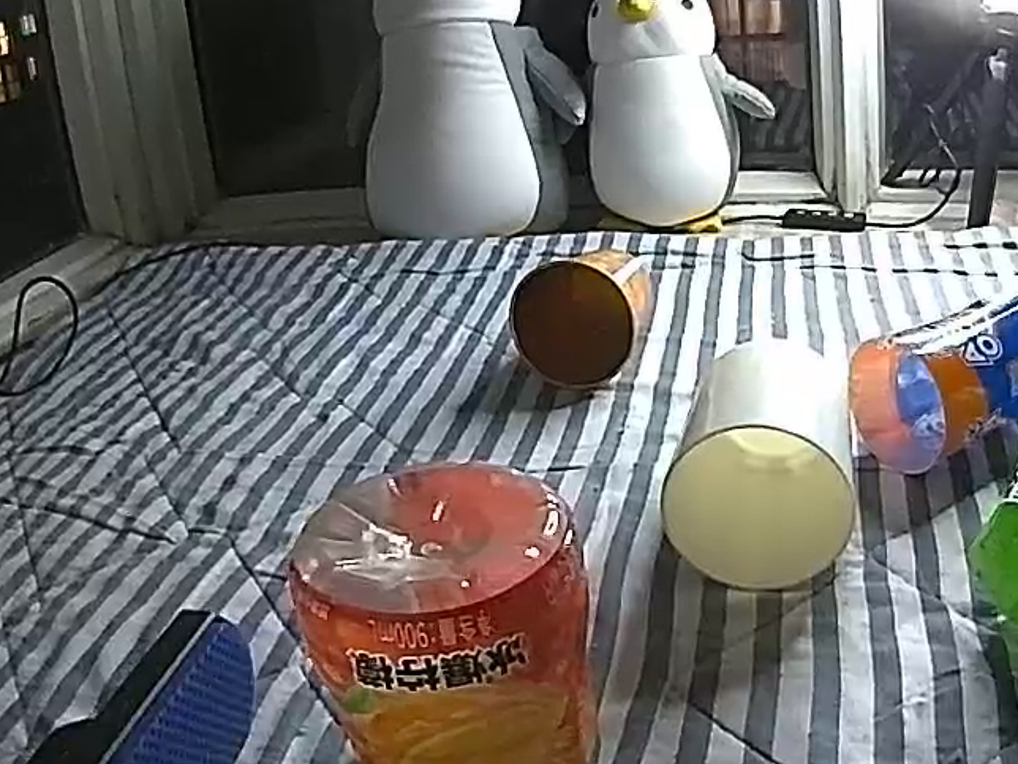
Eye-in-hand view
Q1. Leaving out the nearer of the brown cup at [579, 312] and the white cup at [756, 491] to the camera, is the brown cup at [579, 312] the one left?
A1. yes

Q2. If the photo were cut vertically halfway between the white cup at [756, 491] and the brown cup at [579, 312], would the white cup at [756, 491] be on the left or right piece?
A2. right

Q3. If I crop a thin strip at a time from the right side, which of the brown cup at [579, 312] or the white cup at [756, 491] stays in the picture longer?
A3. the brown cup

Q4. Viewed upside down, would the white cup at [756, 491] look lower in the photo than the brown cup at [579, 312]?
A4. no

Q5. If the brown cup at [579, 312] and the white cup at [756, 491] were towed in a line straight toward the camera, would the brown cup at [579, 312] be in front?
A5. no

